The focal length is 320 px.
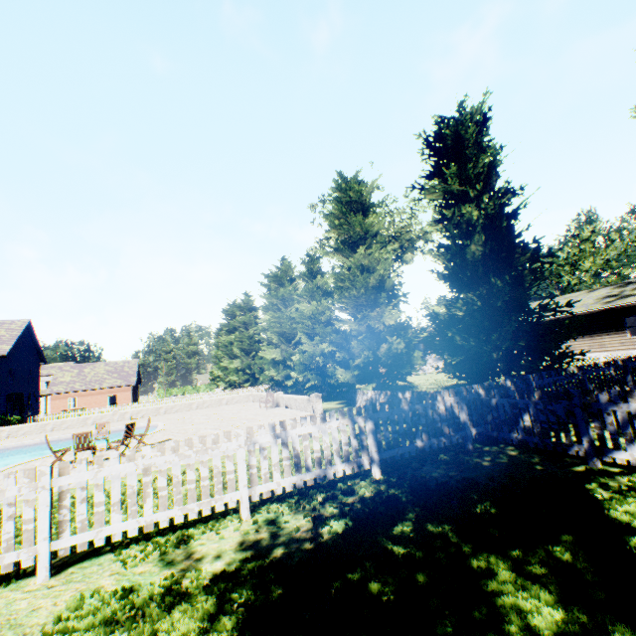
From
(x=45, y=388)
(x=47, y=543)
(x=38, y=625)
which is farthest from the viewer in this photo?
(x=45, y=388)

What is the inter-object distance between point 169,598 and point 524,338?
11287 mm

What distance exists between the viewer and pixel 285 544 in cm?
439

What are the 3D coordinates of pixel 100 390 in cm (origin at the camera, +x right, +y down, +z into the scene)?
(-3327, 1104, 4872)

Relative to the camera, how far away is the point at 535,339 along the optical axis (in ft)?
37.0

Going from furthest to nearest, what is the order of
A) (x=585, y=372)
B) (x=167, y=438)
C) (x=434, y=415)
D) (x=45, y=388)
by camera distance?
(x=45, y=388), (x=167, y=438), (x=585, y=372), (x=434, y=415)

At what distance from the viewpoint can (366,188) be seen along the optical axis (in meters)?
18.1

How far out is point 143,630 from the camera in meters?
3.07

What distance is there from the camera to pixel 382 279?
17.3m

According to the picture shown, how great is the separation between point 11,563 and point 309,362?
17.4 metres

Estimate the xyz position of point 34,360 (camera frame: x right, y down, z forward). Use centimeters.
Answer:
(-3296, 491, 3694)

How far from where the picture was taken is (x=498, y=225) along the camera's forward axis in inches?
431

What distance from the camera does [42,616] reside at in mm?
3504

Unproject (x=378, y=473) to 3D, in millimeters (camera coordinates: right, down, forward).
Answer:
(1213, 3139, 6418)

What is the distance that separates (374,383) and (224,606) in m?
13.4

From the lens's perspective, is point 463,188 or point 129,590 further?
point 463,188

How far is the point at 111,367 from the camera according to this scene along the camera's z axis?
174 feet

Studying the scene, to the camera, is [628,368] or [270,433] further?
[628,368]

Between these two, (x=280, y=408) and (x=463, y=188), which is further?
(x=280, y=408)

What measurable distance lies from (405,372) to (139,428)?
17825mm

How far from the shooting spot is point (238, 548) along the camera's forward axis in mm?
4430

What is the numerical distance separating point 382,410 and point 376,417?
231 millimetres

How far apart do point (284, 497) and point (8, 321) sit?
43.2 metres
